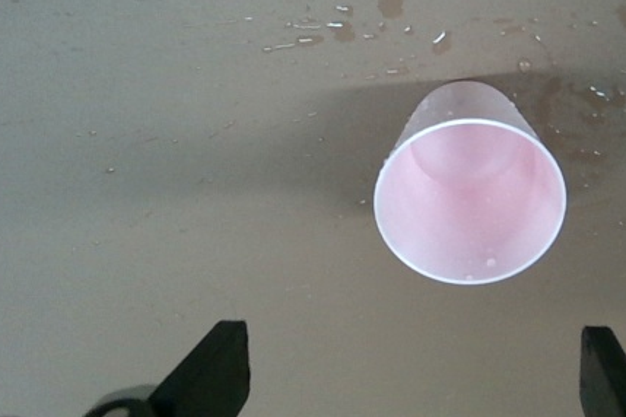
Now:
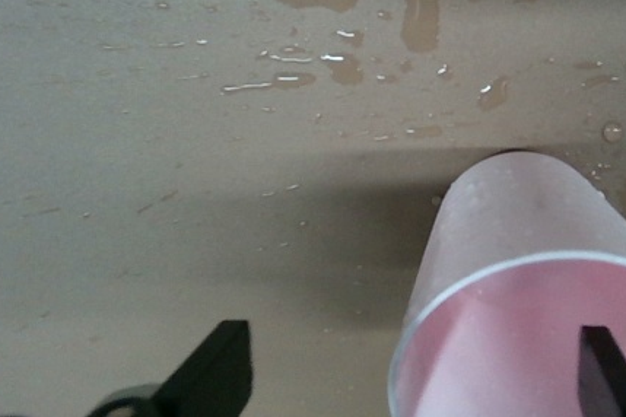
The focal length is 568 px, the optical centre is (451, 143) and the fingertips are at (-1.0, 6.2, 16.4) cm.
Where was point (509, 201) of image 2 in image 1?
[444, 103]
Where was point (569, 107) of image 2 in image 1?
[494, 49]
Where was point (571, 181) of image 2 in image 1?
[489, 93]
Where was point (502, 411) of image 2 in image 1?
[450, 239]
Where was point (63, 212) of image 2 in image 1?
[160, 140]
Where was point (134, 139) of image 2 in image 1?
[206, 86]
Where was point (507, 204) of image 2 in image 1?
[441, 104]
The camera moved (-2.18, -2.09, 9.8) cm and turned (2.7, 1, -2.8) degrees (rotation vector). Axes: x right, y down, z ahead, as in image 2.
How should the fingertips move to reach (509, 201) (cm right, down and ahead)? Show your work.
Match in image 1: (444, 103)
Lens distortion: small
With the camera's turn undone = (444, 103) rotated by (-2.7, -1, 2.8) degrees = (435, 129)
Disparity in x = 435 - 509 = -74 px
Pixels from centre = 435 - 451 = -16 px
Depth = (focal length * move right - pixels from centre * move ahead) / disparity = (568 * (-2.18) - (-16) * 9.8) / (-74) = (-1238.24 - (-156.8)) / (-74) = -1081.44 / (-74) = 14.6 cm
Right of the camera = (x - centre x) * depth / focal length = (509 - 451) * 14.6 / 568 = 1.5 cm
Down from the camera = (y - centre y) * depth / focal length = (201 - 143) * 14.6 / 568 = 1.5 cm
Offset = (right, down, depth) - fingertips = (1.5, 1.5, 14.6) - (-1.0, 6.2, 16.4) = (2.5, -4.7, -1.8) cm
Between the fingers? no
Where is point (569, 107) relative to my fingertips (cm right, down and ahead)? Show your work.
Match in image 1: (494, 49)
Lens distortion: small
With the camera's turn undone = (494, 49) rotated by (-2.7, -1, 2.8) degrees = (488, 78)
Disparity in x = 488 - 569 = -81 px
Pixels from centre = 488 - 451 = 37 px
Depth = (focal length * move right - pixels from centre * move ahead) / disparity = (568 * (-2.18) - 37 * 9.8) / (-81) = (-1238.24 - 362.6) / (-81) = -1600.84 / (-81) = 19.8 cm
Right of the camera = (x - centre x) * depth / focal length = (569 - 451) * 19.8 / 568 = 4.1 cm
Down from the camera = (y - centre y) * depth / focal length = (107 - 143) * 19.8 / 568 = -1.3 cm
Offset = (right, down, depth) - fingertips = (4.1, -1.3, 19.8) - (-1.0, 6.2, 16.4) = (5.1, -7.5, 3.4) cm
Between the fingers? no
